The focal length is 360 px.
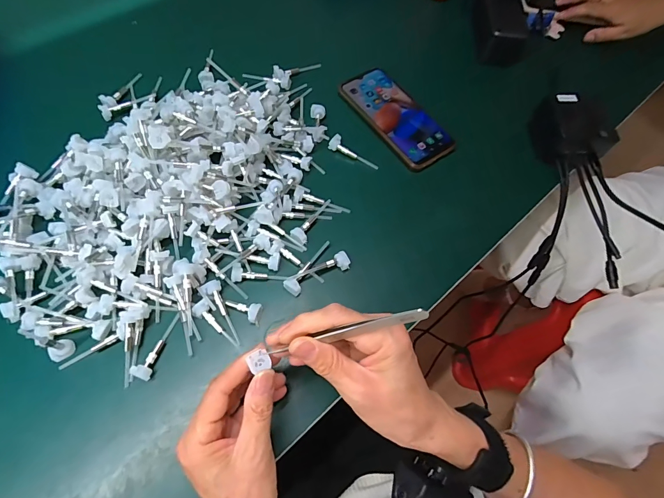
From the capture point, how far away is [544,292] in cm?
68.0

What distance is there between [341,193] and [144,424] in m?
0.298

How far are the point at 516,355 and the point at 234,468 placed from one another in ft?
2.791

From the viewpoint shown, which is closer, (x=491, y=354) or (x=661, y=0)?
(x=661, y=0)

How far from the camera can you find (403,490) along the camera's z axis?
289 mm

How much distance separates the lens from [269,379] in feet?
0.876

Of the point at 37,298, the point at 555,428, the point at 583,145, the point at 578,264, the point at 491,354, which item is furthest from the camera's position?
the point at 491,354

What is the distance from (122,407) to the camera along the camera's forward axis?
12.49 inches

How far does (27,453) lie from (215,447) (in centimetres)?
17.4

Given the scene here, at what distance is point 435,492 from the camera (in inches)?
11.18

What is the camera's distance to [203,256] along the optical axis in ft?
1.198

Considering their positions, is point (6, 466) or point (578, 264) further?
point (578, 264)

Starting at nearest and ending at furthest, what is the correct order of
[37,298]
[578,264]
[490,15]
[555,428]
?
[37,298], [490,15], [555,428], [578,264]

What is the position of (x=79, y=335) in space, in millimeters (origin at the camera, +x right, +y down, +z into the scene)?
(-233, 80, 335)

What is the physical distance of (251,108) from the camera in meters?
0.410

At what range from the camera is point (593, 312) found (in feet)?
2.101

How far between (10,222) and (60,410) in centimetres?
18.3

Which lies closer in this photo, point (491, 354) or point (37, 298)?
point (37, 298)

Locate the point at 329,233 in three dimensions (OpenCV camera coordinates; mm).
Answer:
(-2, -17, 400)

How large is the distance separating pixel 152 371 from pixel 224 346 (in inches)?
2.54

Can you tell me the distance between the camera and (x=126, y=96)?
0.454 meters

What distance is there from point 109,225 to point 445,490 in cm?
37.8

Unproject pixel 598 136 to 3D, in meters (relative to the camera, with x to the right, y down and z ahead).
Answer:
(0.321, -0.135, 0.438)
